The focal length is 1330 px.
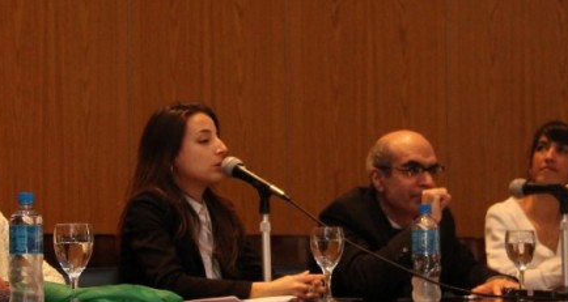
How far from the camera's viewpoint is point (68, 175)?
5448 mm

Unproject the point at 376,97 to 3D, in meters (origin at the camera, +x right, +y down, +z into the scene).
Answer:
(0.41, -0.24, 5.89)

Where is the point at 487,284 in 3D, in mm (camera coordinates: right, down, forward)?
(518, 340, 3394)

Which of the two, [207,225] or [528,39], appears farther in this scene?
[528,39]

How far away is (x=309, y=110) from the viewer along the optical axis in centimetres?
583

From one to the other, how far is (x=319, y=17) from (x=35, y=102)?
1.32 metres

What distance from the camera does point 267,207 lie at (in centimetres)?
321

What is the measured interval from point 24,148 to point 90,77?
409mm

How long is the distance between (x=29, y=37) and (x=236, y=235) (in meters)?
1.97

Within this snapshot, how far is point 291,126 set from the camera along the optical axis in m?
5.79

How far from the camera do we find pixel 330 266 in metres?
3.00

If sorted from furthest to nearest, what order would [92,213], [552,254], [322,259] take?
1. [92,213]
2. [552,254]
3. [322,259]

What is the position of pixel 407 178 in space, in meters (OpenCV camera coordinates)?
(0.36, 0.08, 3.91)

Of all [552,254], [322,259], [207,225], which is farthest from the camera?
[552,254]

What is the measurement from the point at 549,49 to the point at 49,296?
386 centimetres

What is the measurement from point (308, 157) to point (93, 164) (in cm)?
95

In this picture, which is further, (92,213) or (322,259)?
(92,213)

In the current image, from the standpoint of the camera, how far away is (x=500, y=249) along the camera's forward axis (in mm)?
4455

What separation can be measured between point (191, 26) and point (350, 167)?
92cm

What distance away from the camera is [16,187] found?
17.5 feet

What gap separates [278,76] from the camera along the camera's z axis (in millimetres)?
5790

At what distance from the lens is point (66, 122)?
17.9ft

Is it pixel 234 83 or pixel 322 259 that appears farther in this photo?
pixel 234 83
